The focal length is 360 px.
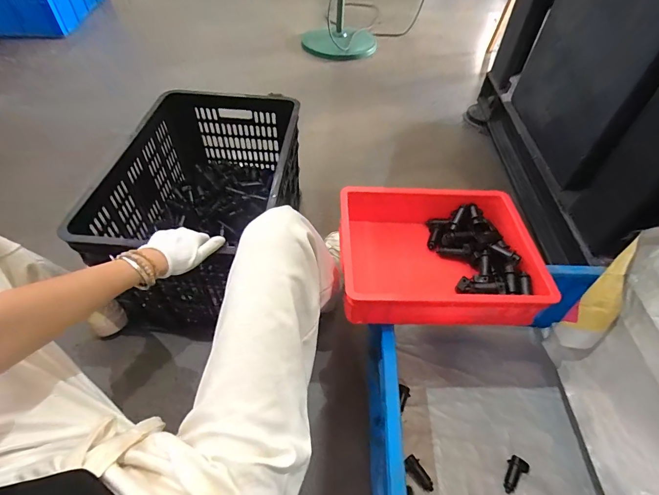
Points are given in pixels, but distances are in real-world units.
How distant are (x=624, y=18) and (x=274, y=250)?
100.3 cm

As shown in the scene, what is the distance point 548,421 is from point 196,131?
1.107m

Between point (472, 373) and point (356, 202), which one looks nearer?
point (356, 202)

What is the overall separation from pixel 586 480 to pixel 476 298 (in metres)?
0.445

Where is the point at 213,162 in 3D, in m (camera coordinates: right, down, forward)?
(-0.349, -0.258, 1.079)

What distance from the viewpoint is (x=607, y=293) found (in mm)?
636

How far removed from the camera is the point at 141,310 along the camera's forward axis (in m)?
0.808

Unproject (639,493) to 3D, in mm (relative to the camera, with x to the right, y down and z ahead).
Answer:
(469, 372, 540)

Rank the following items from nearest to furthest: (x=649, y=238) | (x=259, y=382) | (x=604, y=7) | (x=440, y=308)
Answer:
(x=259, y=382), (x=440, y=308), (x=649, y=238), (x=604, y=7)

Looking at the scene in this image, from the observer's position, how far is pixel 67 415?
0.430 m

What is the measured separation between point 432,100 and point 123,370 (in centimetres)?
151.7

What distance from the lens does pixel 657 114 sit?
696 mm

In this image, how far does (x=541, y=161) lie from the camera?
1087mm

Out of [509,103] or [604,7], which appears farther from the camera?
[509,103]

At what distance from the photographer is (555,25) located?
105.1cm

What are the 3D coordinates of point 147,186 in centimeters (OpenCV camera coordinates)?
(-44.2, -14.8, 86.6)

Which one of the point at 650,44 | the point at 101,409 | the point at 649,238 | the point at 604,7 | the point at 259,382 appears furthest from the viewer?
the point at 604,7

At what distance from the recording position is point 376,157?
136.9 centimetres

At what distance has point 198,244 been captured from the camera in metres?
0.577

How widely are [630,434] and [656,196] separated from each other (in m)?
0.439

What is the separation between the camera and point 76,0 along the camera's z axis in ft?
6.616

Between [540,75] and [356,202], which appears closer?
[356,202]

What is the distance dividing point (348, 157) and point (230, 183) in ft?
1.720
